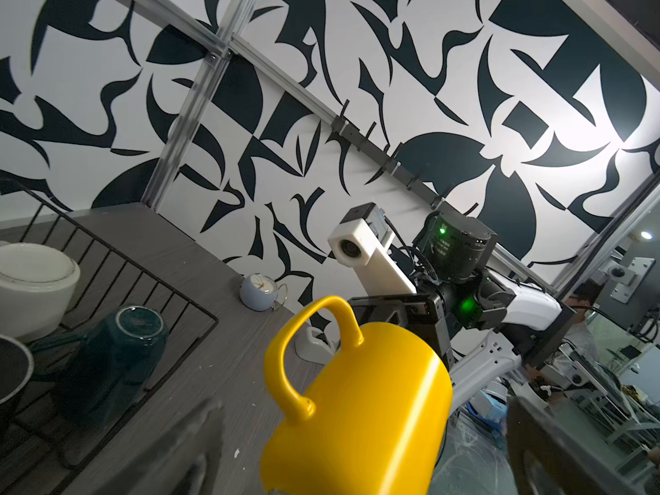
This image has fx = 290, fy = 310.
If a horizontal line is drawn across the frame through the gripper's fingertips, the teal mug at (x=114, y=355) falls above it.
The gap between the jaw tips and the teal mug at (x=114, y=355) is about 33.7 cm.
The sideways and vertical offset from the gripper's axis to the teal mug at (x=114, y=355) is 25.7 cm left and 14.2 cm down.
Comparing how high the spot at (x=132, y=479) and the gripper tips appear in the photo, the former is lower.
